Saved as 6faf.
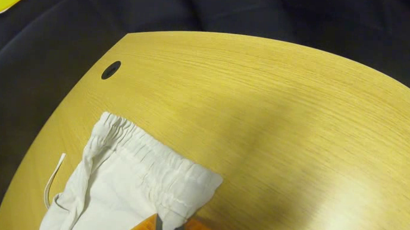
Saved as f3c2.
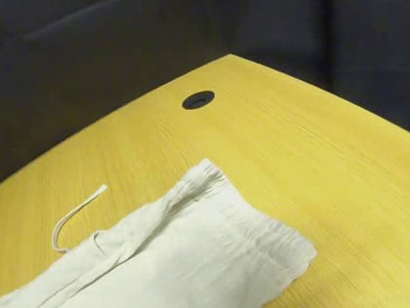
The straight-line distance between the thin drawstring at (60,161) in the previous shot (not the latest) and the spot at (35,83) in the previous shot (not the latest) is twenty-six centimetres.
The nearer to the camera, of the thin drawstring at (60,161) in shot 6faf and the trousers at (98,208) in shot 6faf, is the trousers.
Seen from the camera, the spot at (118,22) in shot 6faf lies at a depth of forty-six centimetres.
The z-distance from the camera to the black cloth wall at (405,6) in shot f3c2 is forty centimetres.
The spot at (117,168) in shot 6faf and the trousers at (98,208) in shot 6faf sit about five centimetres from each other.
